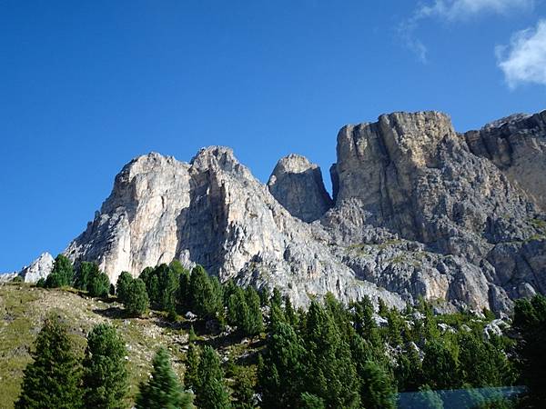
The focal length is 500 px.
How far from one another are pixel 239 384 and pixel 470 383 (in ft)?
120

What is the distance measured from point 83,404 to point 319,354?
1188 inches

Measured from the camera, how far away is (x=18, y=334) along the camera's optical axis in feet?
232

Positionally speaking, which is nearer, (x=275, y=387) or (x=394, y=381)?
(x=275, y=387)

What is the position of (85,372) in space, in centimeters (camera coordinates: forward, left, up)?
(4884, 1843, -1655)

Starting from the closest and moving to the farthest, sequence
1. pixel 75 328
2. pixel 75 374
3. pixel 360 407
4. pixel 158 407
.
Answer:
pixel 158 407, pixel 75 374, pixel 360 407, pixel 75 328

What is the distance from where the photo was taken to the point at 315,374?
2339 inches

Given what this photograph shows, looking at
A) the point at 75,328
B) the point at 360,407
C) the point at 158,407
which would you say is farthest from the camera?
the point at 75,328

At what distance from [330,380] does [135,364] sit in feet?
93.3

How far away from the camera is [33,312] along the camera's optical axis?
79688mm

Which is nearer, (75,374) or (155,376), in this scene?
(155,376)

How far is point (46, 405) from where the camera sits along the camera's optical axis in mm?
41844

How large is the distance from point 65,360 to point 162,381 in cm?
1329

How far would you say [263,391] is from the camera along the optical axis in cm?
6234

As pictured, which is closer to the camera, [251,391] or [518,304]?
[251,391]

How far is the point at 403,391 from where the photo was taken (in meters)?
79.2

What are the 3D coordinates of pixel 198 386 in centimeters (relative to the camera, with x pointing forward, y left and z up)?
(5828, 872, -2146)

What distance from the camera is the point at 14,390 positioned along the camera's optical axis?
55094 mm

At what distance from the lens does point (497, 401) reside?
1831 inches

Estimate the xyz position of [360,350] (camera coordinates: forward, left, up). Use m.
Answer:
(79.94, -14.17, -23.56)

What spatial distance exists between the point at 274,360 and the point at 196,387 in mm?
11674

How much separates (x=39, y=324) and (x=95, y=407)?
34.2m

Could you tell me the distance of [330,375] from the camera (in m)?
59.3
